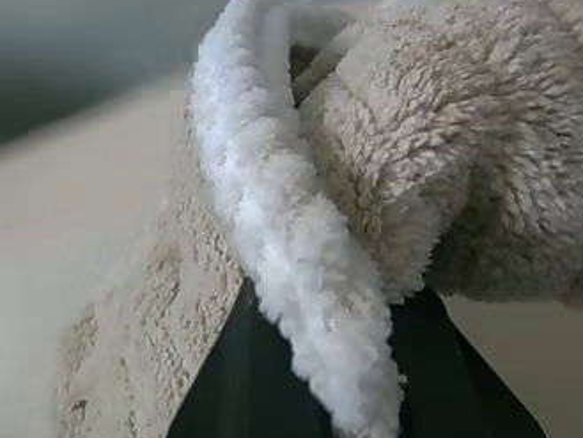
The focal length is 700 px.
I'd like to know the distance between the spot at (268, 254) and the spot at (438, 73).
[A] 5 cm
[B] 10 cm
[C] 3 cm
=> C
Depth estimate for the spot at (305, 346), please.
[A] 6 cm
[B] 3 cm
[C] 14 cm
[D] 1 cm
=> A
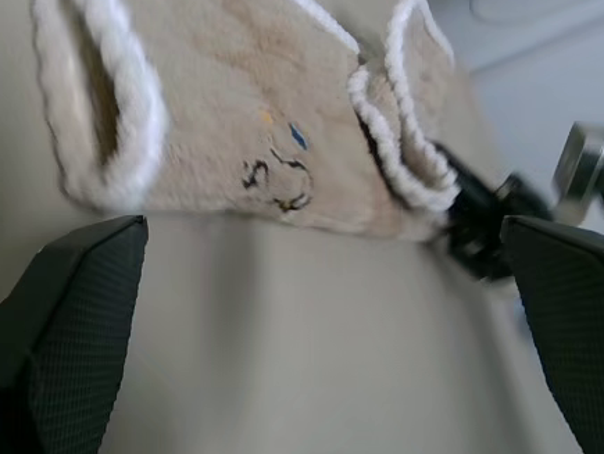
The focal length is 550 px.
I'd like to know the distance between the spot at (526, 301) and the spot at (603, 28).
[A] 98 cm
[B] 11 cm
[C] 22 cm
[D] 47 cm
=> A
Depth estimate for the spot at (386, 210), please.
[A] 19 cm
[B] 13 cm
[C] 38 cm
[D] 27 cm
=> D
